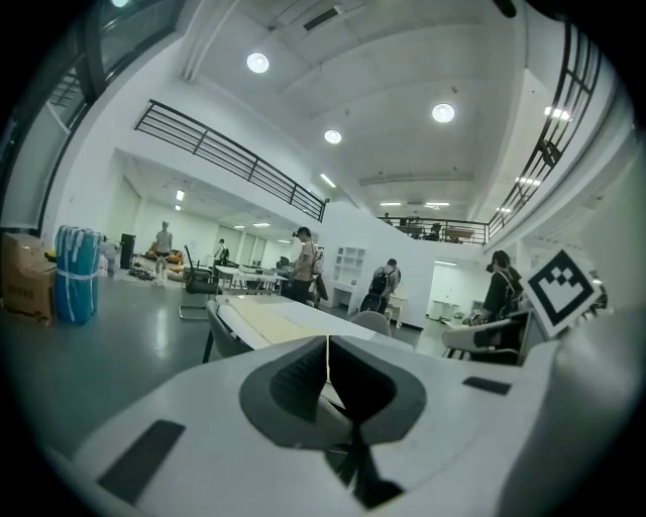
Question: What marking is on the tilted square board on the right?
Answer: It has a black-and-white blocky marker pattern, like a fiducial tag.

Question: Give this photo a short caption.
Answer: People in a large, bright indoor workspace

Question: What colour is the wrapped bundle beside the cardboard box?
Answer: The wrapped bundle is blue.

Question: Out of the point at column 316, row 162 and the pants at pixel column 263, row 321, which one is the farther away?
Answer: point at column 316, row 162

